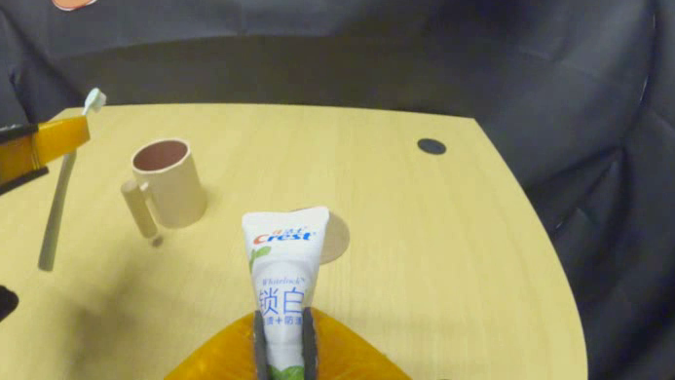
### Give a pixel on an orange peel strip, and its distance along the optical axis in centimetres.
No orange peel strip in view, so I can't say.

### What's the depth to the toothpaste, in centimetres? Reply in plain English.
The distance from the camera to the toothpaste is 14.5 cm.

